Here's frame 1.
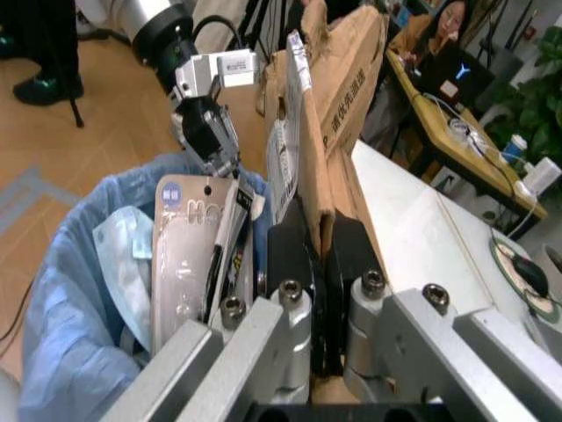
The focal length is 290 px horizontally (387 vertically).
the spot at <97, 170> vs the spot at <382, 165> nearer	the spot at <382, 165>
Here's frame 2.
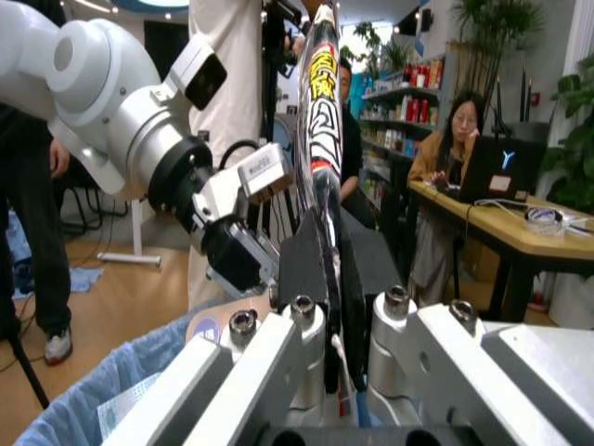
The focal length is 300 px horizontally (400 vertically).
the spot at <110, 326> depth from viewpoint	175 cm
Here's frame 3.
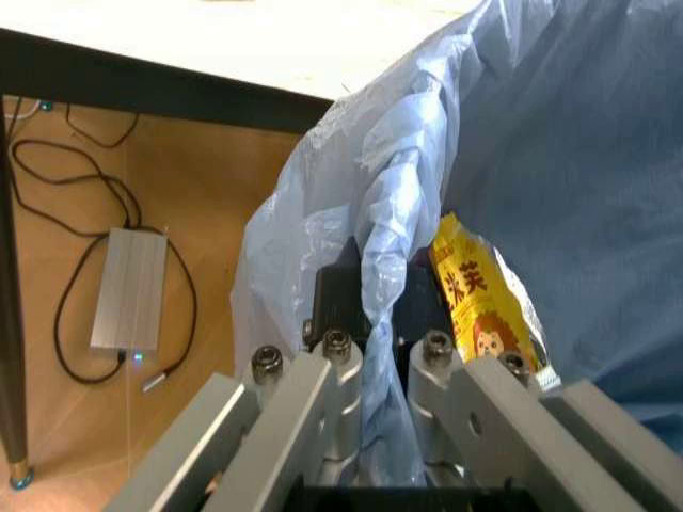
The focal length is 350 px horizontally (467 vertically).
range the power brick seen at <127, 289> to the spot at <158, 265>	9 cm
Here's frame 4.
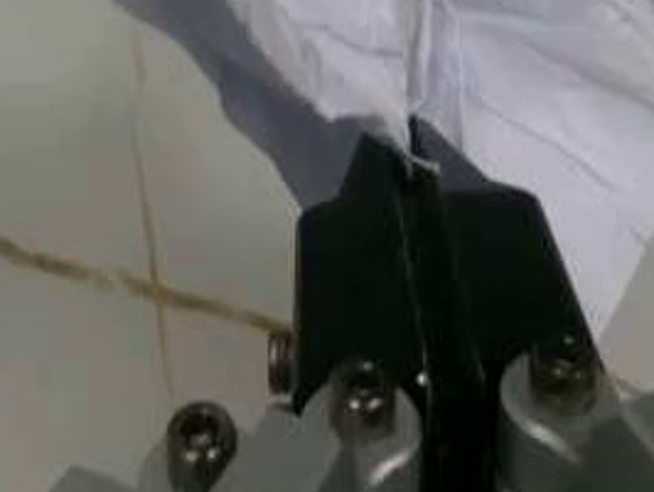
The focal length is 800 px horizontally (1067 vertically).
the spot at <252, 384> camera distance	22 cm
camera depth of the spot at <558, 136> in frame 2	229 cm
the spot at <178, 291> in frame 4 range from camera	23 cm
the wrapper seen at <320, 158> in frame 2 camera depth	13 cm
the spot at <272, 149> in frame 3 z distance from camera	129 cm
